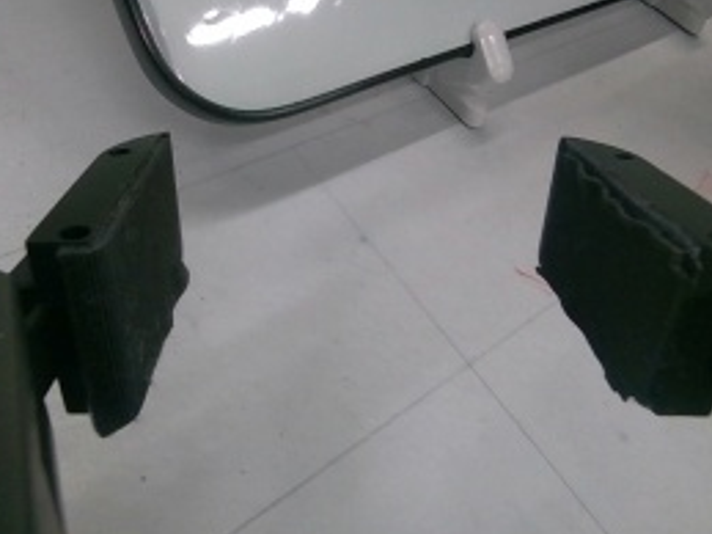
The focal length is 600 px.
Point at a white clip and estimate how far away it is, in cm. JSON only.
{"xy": [463, 81], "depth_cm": 21.9}
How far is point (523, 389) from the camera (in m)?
0.170
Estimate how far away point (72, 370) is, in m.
0.084
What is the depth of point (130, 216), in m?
0.087
